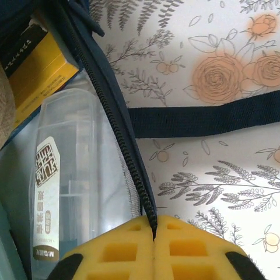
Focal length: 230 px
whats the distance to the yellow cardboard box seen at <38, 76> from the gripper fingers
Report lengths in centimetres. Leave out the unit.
14.1

